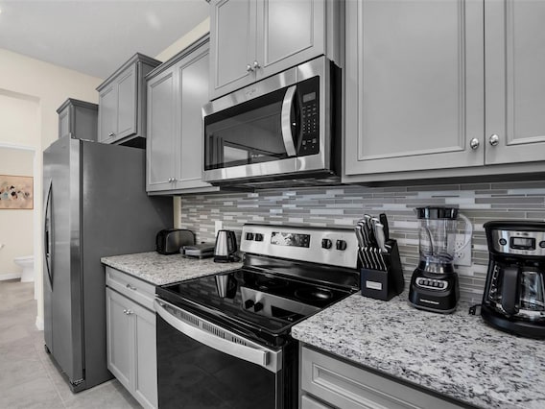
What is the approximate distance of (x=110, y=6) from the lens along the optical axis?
2.20 m

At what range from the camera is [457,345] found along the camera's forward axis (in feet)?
2.61

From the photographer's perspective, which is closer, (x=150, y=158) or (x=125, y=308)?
(x=125, y=308)

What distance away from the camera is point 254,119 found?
1391 mm

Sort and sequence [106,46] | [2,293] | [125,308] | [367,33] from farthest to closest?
[2,293] > [106,46] > [125,308] > [367,33]

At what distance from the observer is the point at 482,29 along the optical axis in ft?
2.83

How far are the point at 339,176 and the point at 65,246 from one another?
194 centimetres

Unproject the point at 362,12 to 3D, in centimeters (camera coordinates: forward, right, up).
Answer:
(110, 34, 72)

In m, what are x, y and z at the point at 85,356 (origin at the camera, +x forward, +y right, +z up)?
(1.98, -1.28, -1.04)

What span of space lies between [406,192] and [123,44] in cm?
287

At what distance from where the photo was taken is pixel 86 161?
2.02 m

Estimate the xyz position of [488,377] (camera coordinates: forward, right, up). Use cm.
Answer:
(65, 48, -38)

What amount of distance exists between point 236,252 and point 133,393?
1032 millimetres

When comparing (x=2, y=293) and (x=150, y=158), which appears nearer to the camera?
(x=150, y=158)

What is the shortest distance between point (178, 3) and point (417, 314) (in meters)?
2.52

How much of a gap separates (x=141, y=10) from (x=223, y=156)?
1.59 meters

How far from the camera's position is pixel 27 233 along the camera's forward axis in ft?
17.1

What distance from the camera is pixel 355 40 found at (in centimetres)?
112

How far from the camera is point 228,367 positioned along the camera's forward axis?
1.05 meters

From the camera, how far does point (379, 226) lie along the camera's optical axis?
3.85 ft

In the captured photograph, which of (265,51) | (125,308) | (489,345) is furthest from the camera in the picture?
(125,308)

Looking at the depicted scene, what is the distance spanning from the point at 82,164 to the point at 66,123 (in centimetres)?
136
